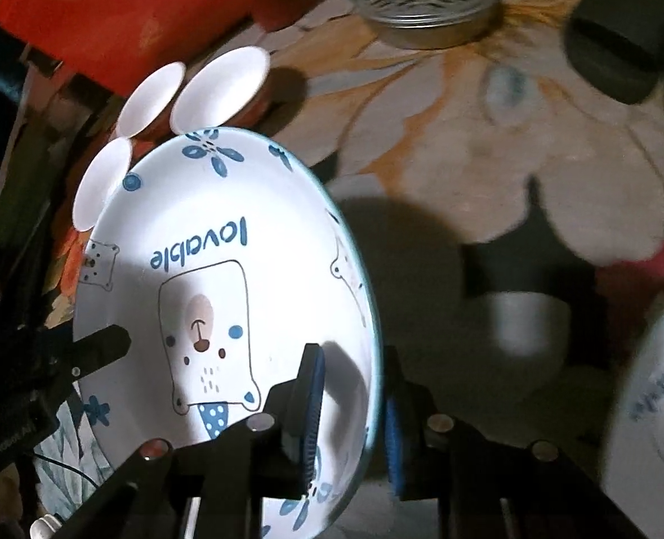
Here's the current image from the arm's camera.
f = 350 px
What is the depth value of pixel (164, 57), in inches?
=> Estimated at 14.2 in.
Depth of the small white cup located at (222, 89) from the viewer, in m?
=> Looks like 0.304 m.
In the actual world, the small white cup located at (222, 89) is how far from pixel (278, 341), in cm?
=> approx 28.4 cm
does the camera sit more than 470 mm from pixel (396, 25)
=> No.
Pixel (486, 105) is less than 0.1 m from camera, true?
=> No.
